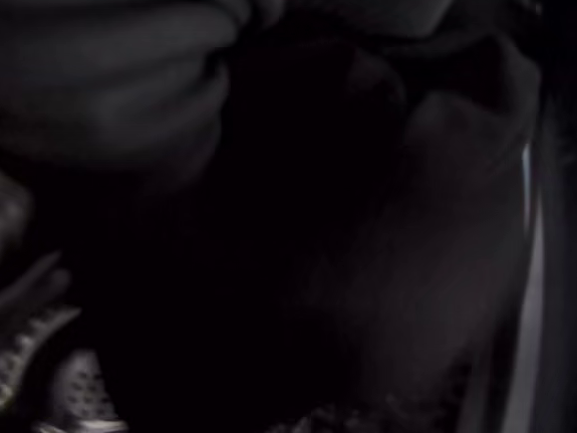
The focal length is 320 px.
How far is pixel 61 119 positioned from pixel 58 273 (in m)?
0.09

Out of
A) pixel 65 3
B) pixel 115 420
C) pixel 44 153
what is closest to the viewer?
pixel 65 3

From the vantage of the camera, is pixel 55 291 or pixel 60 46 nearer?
pixel 60 46

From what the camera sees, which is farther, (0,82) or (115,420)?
(115,420)

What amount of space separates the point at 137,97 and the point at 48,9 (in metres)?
0.02

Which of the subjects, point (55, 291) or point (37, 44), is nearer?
point (37, 44)

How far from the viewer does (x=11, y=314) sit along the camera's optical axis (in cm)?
12.6

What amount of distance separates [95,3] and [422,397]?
118 millimetres

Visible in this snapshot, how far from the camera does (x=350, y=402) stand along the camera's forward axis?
75mm

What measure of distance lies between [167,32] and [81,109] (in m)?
0.02

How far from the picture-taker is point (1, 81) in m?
0.06

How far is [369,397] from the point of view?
7.7 centimetres

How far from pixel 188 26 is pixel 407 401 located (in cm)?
10.0

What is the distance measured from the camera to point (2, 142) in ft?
0.23

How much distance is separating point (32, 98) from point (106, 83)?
16mm

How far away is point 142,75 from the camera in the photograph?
0.213 ft

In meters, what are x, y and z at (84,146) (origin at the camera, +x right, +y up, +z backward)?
(-0.047, 0.016, -0.072)

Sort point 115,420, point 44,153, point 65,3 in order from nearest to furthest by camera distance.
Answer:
point 65,3 → point 44,153 → point 115,420

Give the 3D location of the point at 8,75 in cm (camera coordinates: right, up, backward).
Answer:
(-5.3, 2.6, -5.8)

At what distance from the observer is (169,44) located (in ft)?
0.20

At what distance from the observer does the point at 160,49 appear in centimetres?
6.2

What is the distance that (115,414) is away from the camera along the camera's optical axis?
115mm

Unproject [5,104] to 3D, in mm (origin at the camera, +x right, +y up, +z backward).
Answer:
(-59, 23, -63)
